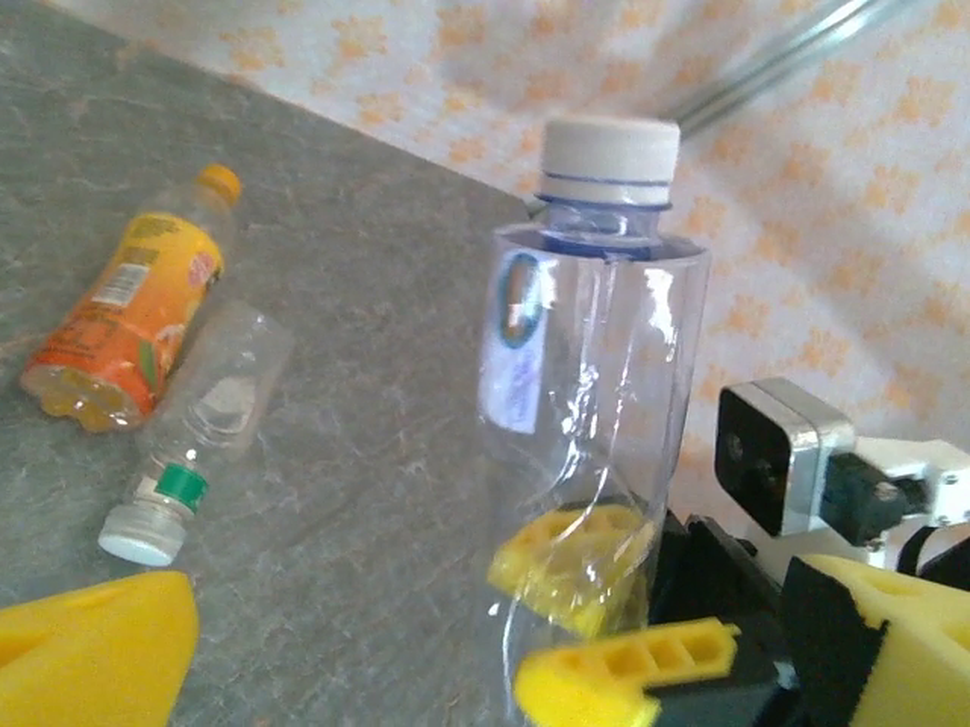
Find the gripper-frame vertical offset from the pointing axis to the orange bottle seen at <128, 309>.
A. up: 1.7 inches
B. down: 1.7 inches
B
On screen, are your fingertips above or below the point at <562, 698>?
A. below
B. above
B
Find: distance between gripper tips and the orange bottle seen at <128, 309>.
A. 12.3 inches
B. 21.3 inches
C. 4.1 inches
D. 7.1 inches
A
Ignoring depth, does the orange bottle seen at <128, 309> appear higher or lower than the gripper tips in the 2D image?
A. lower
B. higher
B
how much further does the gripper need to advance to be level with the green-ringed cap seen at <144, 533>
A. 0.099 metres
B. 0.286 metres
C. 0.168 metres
C
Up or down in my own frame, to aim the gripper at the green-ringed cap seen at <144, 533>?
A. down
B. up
A
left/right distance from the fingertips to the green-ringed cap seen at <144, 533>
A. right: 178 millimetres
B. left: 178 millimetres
B
